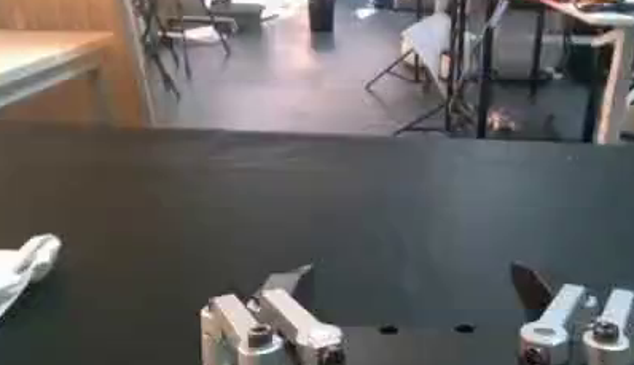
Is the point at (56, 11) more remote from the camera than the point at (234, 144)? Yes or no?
yes
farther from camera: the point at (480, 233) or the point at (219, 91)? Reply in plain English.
Farther: the point at (219, 91)
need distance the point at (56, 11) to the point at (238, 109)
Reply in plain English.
Somewhere around 192 centimetres.
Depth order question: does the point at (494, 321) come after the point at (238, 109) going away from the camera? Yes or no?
no
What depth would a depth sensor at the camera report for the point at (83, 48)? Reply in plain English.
126 centimetres or so.
